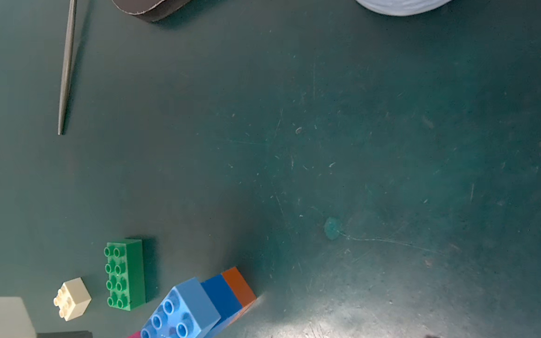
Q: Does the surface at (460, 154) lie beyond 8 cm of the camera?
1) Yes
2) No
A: 1
